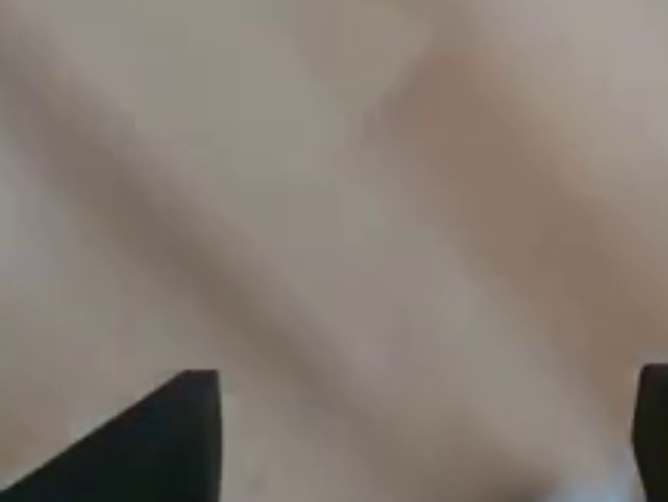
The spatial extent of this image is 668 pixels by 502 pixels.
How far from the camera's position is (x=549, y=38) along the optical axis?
0.953 ft

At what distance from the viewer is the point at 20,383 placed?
0.264 m

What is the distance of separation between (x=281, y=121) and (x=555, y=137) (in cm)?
8.0

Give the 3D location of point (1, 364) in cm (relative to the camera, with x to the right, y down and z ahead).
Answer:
(-8.7, 3.0, 26.4)

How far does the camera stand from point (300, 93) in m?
0.277

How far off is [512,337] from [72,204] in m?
0.128

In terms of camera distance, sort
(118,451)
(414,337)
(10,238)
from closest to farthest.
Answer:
(118,451) → (10,238) → (414,337)

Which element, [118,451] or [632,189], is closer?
[118,451]

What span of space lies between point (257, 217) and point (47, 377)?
0.228ft

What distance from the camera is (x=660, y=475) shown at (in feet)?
0.328

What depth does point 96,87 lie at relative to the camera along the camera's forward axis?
26.7 centimetres

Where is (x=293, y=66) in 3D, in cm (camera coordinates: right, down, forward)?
(-1.1, -5.1, 27.7)

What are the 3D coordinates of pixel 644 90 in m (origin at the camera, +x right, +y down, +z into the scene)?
(0.093, -0.048, 0.296)

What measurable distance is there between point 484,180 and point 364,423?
0.253ft

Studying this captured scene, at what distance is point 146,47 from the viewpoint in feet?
0.884

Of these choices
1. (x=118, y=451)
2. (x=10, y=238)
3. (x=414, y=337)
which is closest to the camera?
(x=118, y=451)

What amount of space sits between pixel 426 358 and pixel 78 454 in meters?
0.208

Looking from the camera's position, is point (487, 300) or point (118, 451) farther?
point (487, 300)

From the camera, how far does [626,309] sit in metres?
0.296

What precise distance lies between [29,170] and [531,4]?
14.8 cm

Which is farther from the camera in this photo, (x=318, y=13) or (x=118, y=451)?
(x=318, y=13)

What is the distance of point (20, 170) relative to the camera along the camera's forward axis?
26.4 centimetres

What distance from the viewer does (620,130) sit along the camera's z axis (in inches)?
11.62
